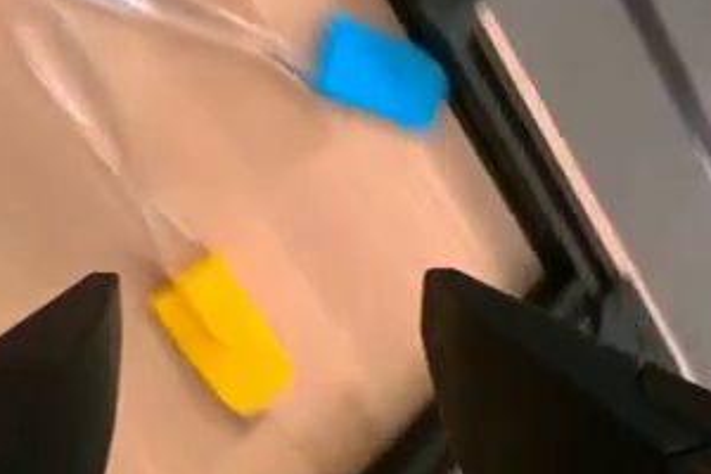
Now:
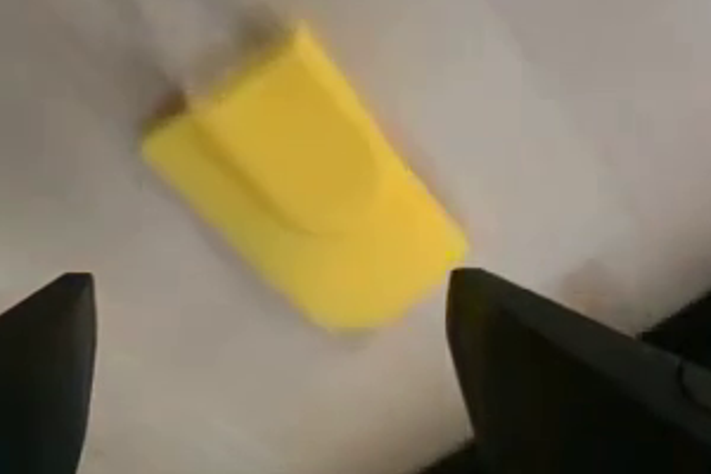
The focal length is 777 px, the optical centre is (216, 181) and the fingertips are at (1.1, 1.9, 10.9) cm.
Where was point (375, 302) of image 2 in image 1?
[257, 394]
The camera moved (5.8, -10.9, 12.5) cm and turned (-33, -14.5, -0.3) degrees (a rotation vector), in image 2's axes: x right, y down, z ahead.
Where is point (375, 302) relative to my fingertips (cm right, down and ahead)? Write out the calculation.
In image 1: (257, 394)
Lens distortion: small
Without the rotation = (257, 394) rotated by (33, 14.5, 0.3) degrees = (469, -69)
Shift in y = -69 − 302 = -371 px
Pixels from centre = -69 − 181 = -250 px
Depth = (focal length × move down − pixels from centre × move ahead) ÷ shift = (777 × (-10.9) − (-250) × 12.5) ÷ (-371) = (-8469.3 − (-3125)) ÷ (-371) = -5344.3 ÷ (-371) = 14.4 cm
Right of the camera = (x − centre x) × depth ÷ focal length = (375 − 216) × 14.4 ÷ 777 = 2.9 cm
Down from the camera = (y − centre y) × depth ÷ focal length = (302 − 181) × 14.4 ÷ 777 = 2.2 cm
Offset = (right, down, depth) − fingertips = (2.9, 2.2, 14.4) − (1.1, 1.9, 10.9) = (1.8, 0.3, 3.5) cm
Between the fingers? no
